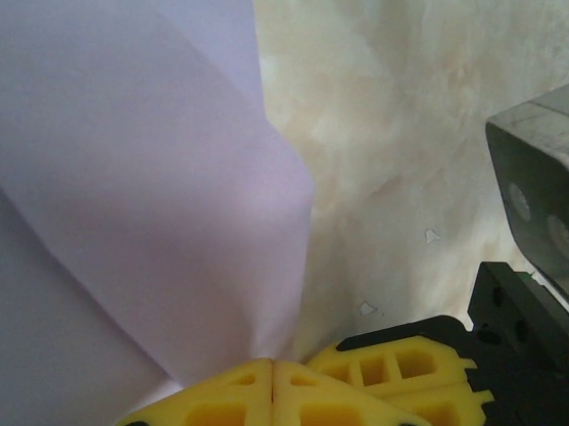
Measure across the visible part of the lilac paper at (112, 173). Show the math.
Actual size ≈ 5.1 cm
Edges: (41, 237), (223, 75)
Size in the image = √((223 - 41)² + (237 - 75)²) = 244 px
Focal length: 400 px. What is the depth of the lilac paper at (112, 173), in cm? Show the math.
Depth = focal length · actual size / size in the image = 400 · 5.1 / 244 = 8.4 cm
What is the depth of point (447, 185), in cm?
18.4
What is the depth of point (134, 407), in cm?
9.2
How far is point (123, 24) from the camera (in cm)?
7.4
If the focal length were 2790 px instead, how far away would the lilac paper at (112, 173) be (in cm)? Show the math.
Depth = focal length · actual size / size in the image = 2790 · 5.1 / 244 = 58.3 cm
